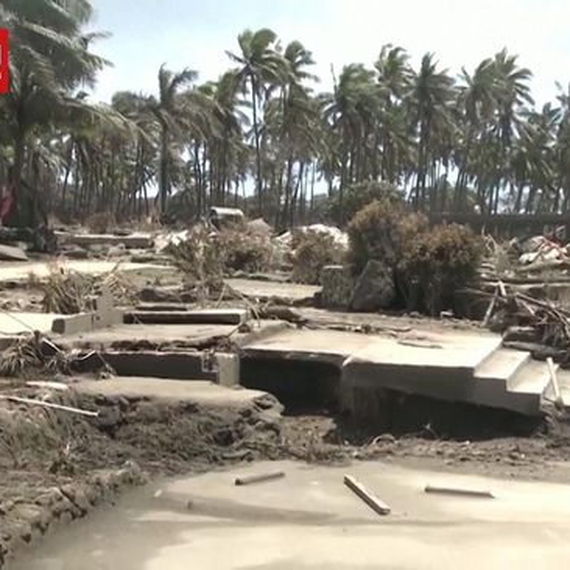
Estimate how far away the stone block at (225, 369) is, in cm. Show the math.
Endpoints: (227, 352), (227, 386)
Actual span ≈ 33.8 cm
Span in pixels = 386 − 352 = 34 px
Focal length ≈ 930 px
Distance = focal length × actual span / span in pixels = 930 × 33.8 / 34 = 924.5 cm
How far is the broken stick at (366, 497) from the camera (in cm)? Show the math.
Endpoints: (343, 476), (388, 514)
Actual span ≈ 41.0 cm
Span in pixels = √((388 − 343)² + (514 − 476)²) = 59 px
Distance = focal length × actual span / span in pixels = 930 × 41.0 / 59 = 646.3 cm
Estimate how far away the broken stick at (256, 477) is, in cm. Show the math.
Endpoints: (233, 482), (285, 473)
Actual span ≈ 38.3 cm
Span in pixels = √((285 − 233)² + (482 − 473)²) = 53 px
Distance = focal length × actual span / span in pixels = 930 × 38.3 / 53 = 672.1 cm
